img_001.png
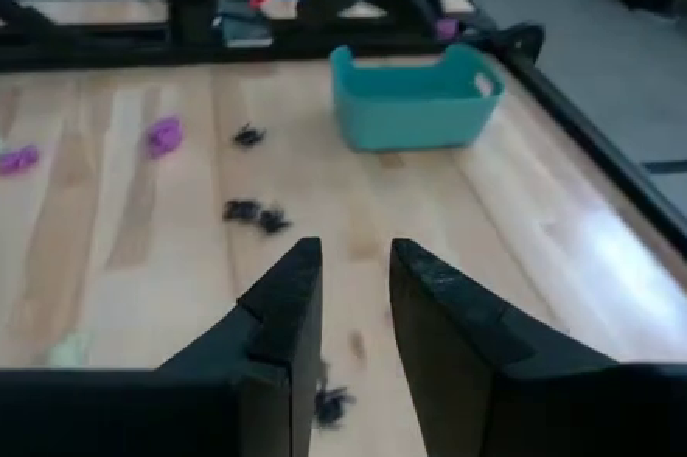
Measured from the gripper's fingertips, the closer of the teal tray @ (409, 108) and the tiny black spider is the tiny black spider.
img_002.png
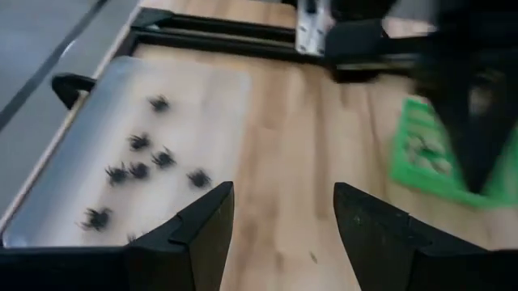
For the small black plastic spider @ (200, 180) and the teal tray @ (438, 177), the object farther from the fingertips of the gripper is the teal tray.
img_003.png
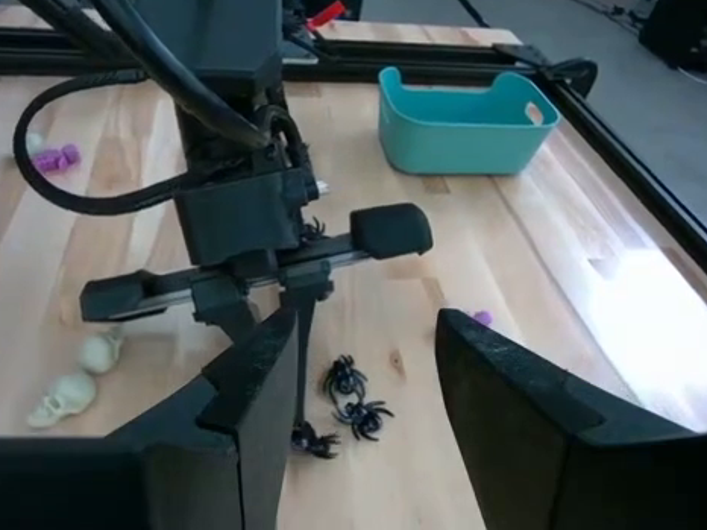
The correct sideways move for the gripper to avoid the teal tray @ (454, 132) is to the left.
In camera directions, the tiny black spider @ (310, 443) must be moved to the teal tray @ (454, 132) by 11.3 cm right, 20.1 cm up and 15.1 cm forward.
